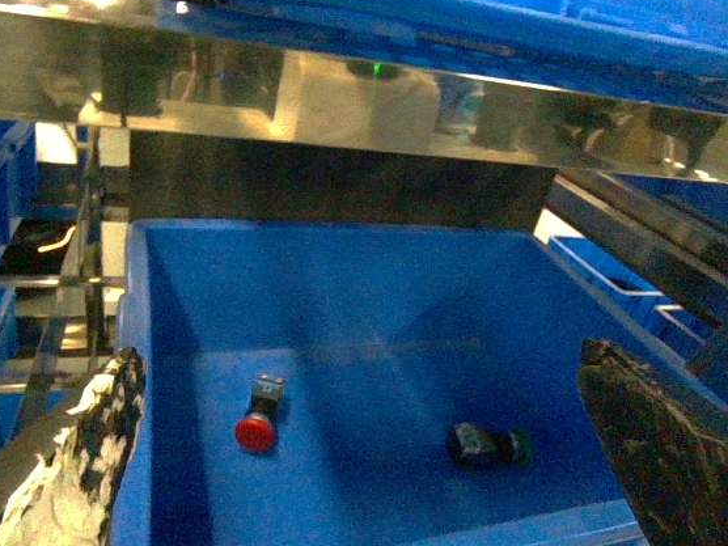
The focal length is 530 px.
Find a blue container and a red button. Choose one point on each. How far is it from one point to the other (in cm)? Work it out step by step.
Blue container: pixel (401, 333), depth ≈ 67.1 cm
Red button: pixel (254, 434), depth ≈ 49.3 cm
Difference in the image plane ≈ 17.6 cm
Depth difference = 67.1 - 49.3 = 17.8 cm
Distance = √(difference in the image plane² + depth difference²) = √(17.6² + 17.8²) = 25.0 cm
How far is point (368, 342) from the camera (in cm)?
66.2
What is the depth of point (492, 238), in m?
0.64
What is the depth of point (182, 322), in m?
0.56
